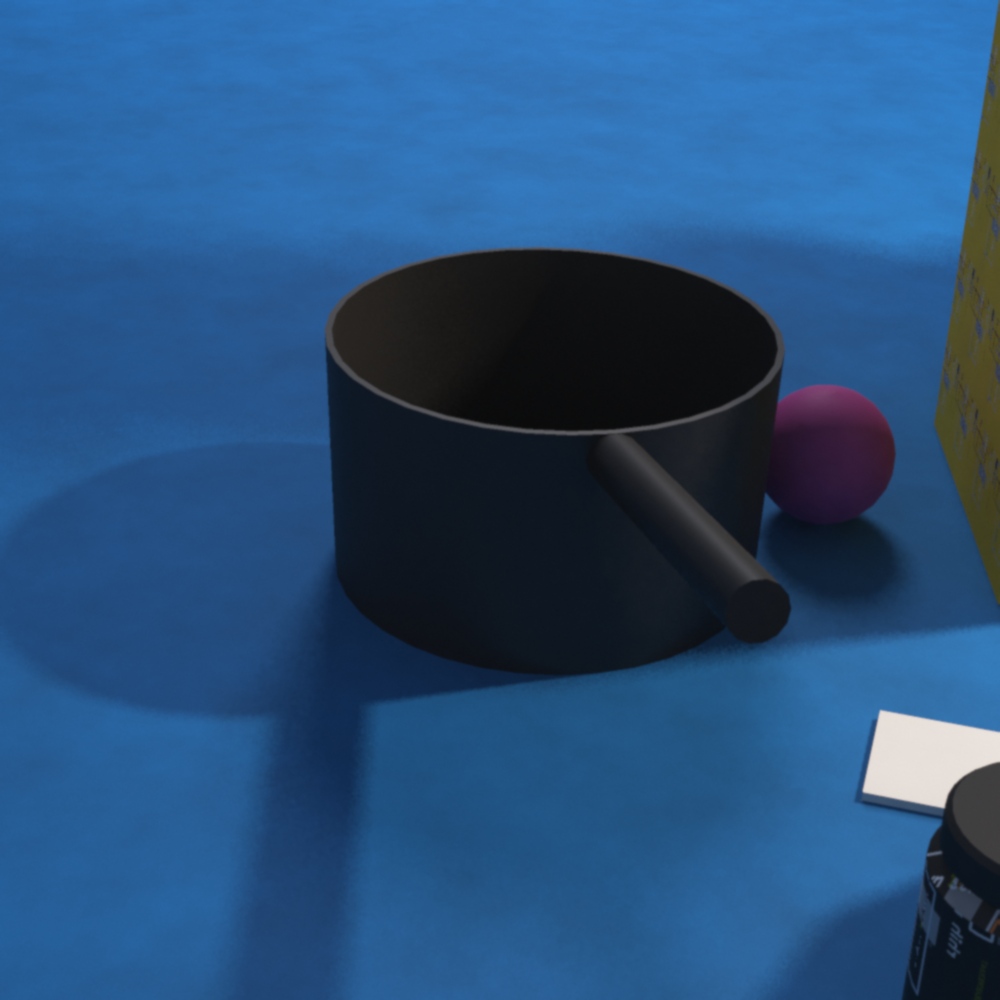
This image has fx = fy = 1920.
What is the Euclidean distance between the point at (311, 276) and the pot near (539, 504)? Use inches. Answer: 18.1 inches
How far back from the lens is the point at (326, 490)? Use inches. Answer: 37.1 inches
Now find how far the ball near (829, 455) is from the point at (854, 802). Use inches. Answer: 8.0 inches
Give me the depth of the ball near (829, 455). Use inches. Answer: 34.9 inches
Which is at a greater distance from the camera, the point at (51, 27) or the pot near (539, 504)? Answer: The point at (51, 27)
